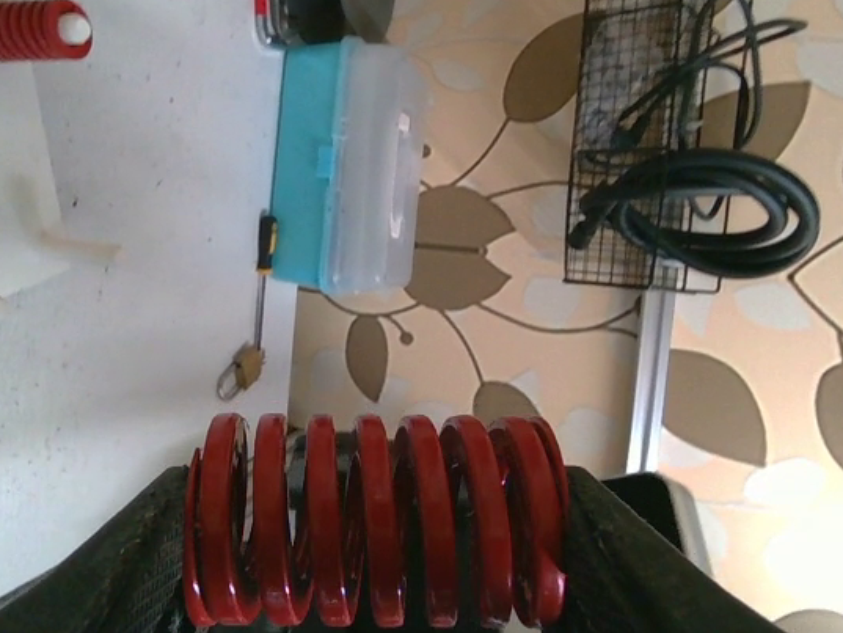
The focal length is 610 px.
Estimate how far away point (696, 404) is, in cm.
66.6
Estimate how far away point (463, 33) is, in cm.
75.1
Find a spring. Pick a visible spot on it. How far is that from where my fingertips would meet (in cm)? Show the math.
Where the fingertips would meet: at (381, 500), depth: about 9.5 cm
Spring: at (13, 30), depth: about 30.5 cm
Ahead = object depth - fingertip depth = 30.5 - 9.5 = 21.0 cm
Right of the fingertips: about -18.4 cm
Down from the fingertips: about -16.2 cm
Total distance = sqrt(ahead^2 + right^2 + down^2) = sqrt(21.0^2 + (-18.4)^2 + (-16.2)^2) = 32.3 cm
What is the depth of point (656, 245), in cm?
61.4
